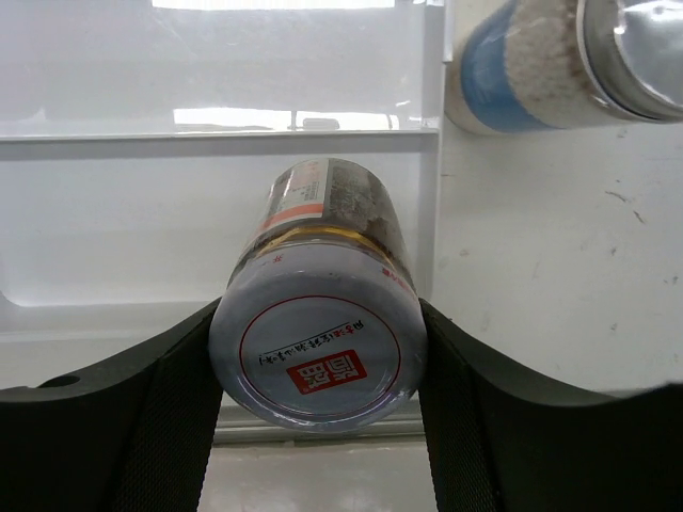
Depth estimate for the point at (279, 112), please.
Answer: It's roughly 9.3 in from the lens.
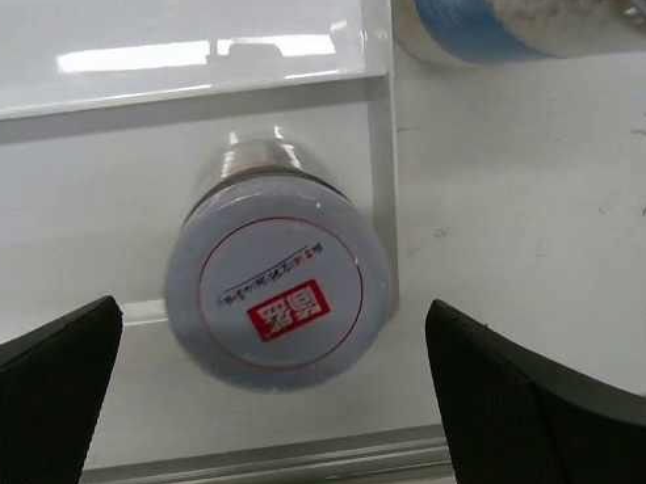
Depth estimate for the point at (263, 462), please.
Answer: It's roughly 10.7 in from the lens.
